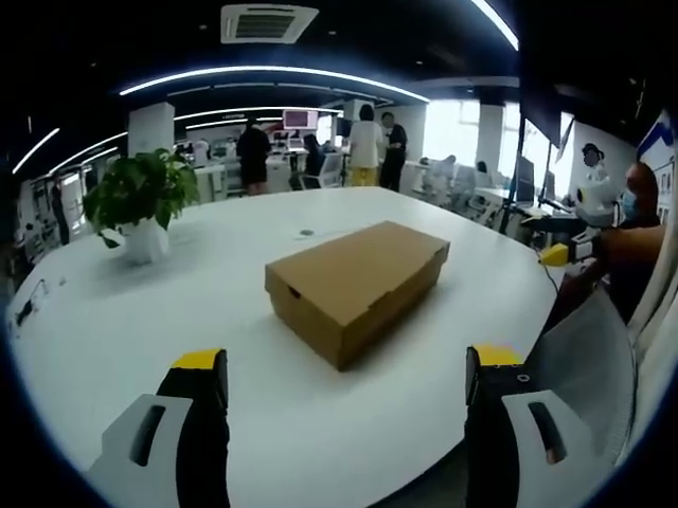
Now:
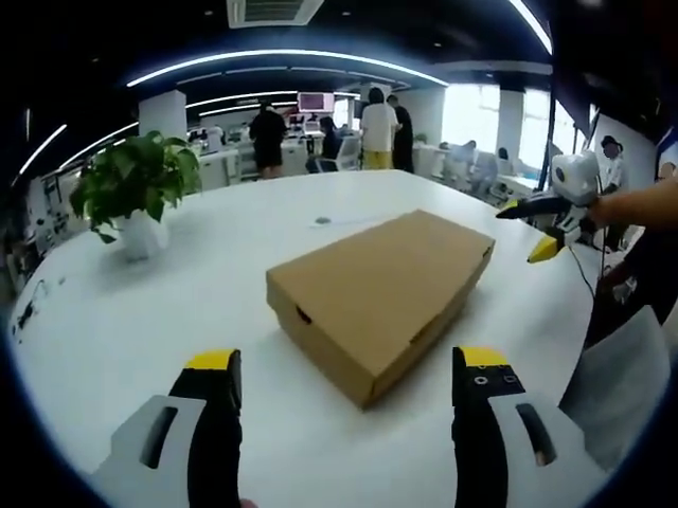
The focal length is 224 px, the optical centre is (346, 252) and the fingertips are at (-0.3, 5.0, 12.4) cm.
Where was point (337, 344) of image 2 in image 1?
[317, 308]
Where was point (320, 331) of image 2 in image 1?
[306, 301]
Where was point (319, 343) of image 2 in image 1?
[301, 311]
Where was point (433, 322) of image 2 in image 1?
[388, 296]
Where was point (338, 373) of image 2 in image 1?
[317, 338]
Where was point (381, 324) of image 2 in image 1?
[349, 296]
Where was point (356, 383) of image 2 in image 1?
[330, 341]
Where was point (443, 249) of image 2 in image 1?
[400, 249]
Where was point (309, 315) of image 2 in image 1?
[299, 291]
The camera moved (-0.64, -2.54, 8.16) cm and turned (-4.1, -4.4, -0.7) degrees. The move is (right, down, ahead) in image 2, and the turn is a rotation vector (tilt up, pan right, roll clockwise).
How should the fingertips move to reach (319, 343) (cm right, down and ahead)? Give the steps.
Match in image 1: (301, 311)
Lens distortion: small
Without the rotation = (301, 311) rotated by (4.1, 4.4, 0.7) degrees = (319, 293)
Shift in y = 293 - 343 = -50 px
Pixels from centre = 293 - 252 = 41 px
Depth = (focal length · move down - pixels from centre · move ahead) / shift = (224 · (-2.54) - 41 · 8.16) / (-50) = (-568.96 - 334.56) / (-50) = -903.52 / (-50) = 18.1 cm
Right of the camera ≈ -2.4 cm
Down from the camera ≈ 7.8 cm
From the fingertips = (right, down, depth) - fingertips = (-2.4, 7.8, 18.1) - (-0.3, 5.0, 12.4) = (-2.1, 2.8, 5.7) cm
Between the fingers? no
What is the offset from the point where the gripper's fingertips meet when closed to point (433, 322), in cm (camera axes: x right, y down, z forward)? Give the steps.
Match in image 1: (388, 296)
Lens distortion: too large to triangulate
Depth by eye ≈ 17.5 cm
Right of the camera ≈ 7.4 cm
Down from the camera ≈ 6.0 cm
From the fingertips = (right, down, depth) - fingertips = (7.4, 6.0, 17.5) - (-0.3, 5.0, 12.4) = (7.7, 1.0, 5.1) cm
Between the fingers? no
